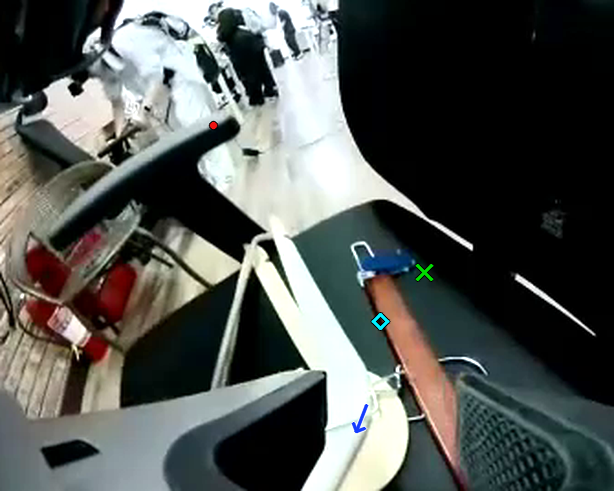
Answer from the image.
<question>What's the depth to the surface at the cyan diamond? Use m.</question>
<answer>About 0.246 m</answer>
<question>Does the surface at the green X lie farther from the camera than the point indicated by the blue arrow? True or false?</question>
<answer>True</answer>
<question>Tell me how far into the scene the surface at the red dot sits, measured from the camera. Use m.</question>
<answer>About 0.275 m</answer>
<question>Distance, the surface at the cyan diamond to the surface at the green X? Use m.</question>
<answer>About 0.071 m</answer>
